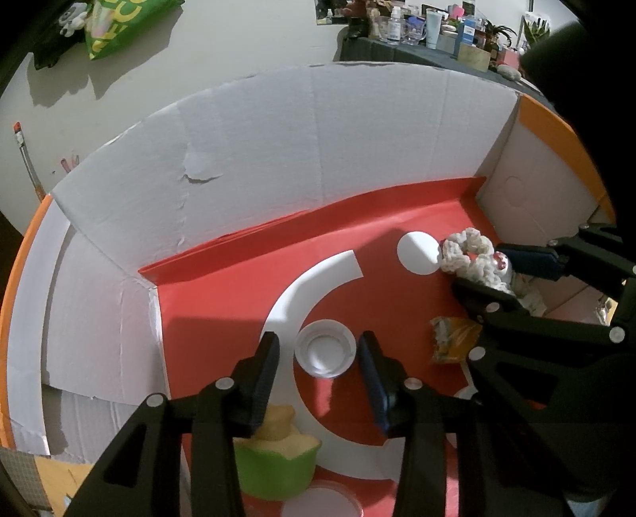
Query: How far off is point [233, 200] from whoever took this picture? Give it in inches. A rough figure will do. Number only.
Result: 5
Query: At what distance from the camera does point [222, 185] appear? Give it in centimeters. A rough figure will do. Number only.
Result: 10
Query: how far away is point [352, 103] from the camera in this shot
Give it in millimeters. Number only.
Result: 88
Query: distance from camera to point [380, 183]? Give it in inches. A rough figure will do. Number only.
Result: 5
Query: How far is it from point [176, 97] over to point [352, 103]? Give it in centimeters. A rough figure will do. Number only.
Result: 7
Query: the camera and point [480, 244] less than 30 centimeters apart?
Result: yes
